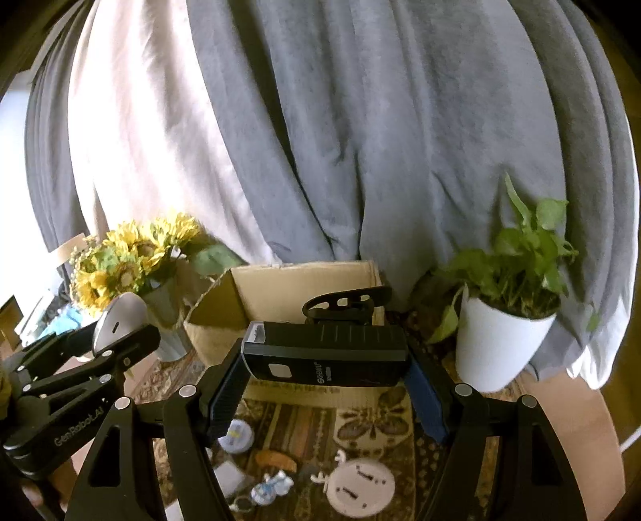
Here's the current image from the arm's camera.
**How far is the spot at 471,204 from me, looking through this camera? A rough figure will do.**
Around 0.31 m.

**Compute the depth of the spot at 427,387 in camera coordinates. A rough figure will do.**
Around 0.07 m.

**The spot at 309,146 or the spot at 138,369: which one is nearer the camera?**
The spot at 309,146.

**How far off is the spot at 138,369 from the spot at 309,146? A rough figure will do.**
Around 0.52 m.

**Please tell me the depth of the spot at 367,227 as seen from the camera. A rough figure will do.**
Around 0.34 m.

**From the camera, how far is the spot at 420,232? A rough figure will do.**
Around 0.32 m.

